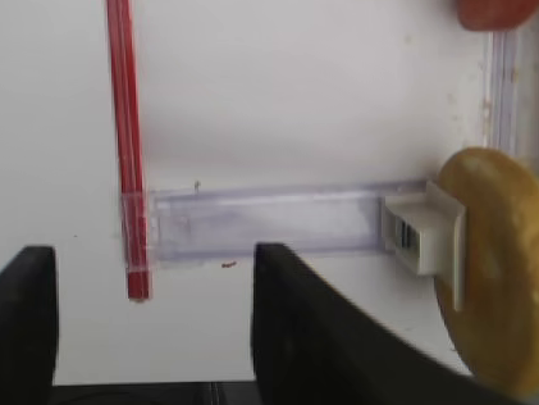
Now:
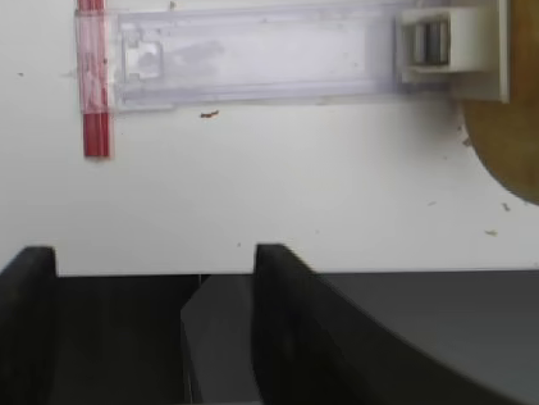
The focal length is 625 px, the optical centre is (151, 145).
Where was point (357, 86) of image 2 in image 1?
[349, 243]
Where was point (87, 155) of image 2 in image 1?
[131, 297]
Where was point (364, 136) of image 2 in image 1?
[354, 282]
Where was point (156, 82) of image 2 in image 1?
[185, 243]
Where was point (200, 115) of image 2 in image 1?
[221, 265]
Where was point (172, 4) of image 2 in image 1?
[197, 183]
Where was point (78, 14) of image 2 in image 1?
[122, 195]
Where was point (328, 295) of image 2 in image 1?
on the gripper
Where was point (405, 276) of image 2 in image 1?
hidden
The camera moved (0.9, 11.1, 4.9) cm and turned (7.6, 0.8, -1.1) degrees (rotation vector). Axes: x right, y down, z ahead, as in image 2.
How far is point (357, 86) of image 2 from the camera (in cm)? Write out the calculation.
Same point in image 1: (349, 243)
Lens distortion: small
Without the rotation = (349, 243) rotated by (-7.6, -0.8, 1.1) degrees = (343, 333)
Parallax in y = 333 − 86 = 247 px
Pixels from centre = 333 − 145 = 188 px
Depth = (focal length × move down − pixels from centre × move ahead) / parallax = (625 × 11.1 − 188 × 4.9) / 247 = (6937.5 − 921.2) / 247 = 6016.3 / 247 = 24.4 cm
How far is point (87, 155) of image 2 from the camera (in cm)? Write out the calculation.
Same point in image 1: (131, 297)
Lens distortion: small
Without the rotation = (131, 297) rotated by (-7.6, -0.8, 1.1) degrees = (117, 388)
Parallax in y = 388 − 155 = 233 px
Pixels from centre = 388 − 145 = 243 px
Depth = (focal length × move down − pixels from centre × move ahead) / parallax = (625 × 11.1 − 243 × 4.9) / 233 = (6937.5 − 1190.7) / 233 = 5746.8 / 233 = 24.7 cm
